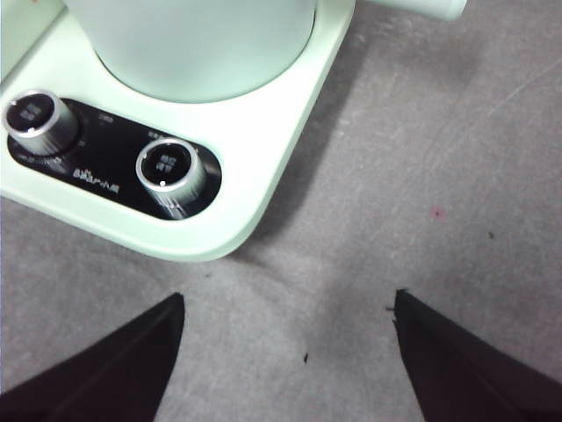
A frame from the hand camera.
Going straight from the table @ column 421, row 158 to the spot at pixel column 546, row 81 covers 13.0 centimetres.
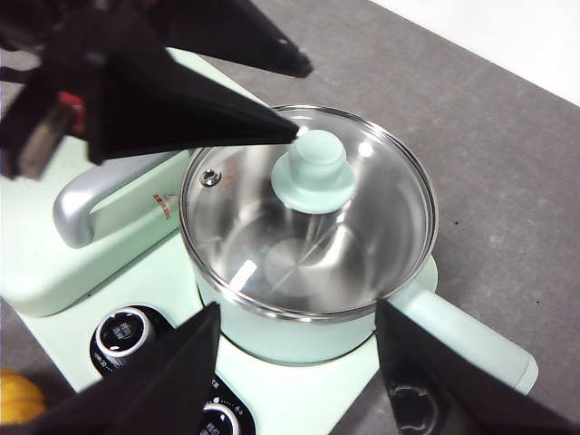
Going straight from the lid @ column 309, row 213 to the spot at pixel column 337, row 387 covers 12.3 centimetres.
